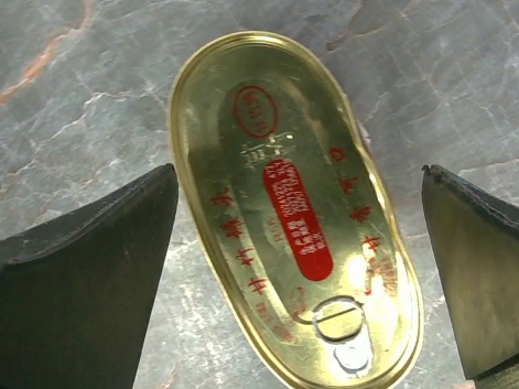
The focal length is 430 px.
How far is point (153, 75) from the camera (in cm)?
19.9
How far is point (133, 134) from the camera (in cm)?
20.2
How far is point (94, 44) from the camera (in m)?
0.198
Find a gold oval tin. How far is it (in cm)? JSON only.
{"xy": [279, 176], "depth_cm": 16.3}
